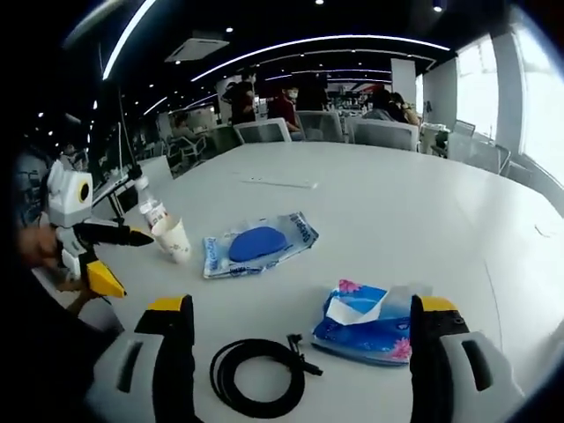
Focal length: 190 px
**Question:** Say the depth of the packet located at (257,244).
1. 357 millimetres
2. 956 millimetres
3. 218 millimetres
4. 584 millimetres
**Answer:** 1

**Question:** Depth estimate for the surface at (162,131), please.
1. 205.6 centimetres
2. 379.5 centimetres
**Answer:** 2

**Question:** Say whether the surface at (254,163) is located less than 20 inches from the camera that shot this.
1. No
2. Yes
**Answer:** 1

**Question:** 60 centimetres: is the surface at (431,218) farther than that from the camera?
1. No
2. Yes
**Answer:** 1

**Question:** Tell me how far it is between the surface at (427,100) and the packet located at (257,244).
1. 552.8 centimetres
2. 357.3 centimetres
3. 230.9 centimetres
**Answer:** 1

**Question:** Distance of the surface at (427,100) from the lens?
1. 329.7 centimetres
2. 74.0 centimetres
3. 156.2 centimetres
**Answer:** 1

